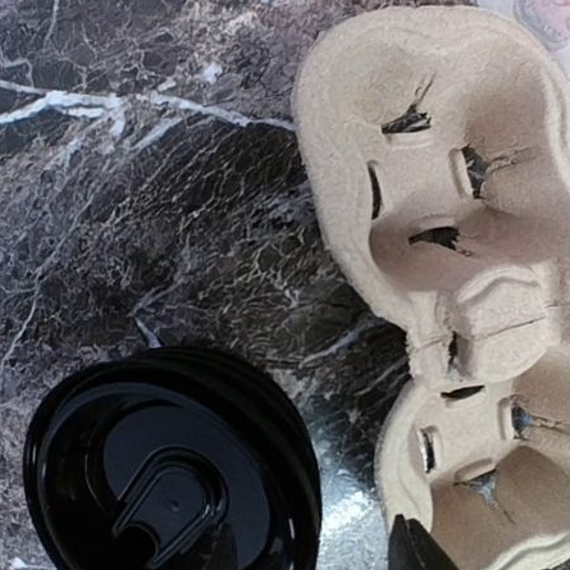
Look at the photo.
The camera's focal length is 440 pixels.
Which way along the image's horizontal axis does the lid at (167, 493) need to go to meet the carrier at (480, 256)? Reply with left or right.
right
Starting at the lid at (167, 493) in the picture, would you move down or up to reach the carrier at (480, 256)?
up
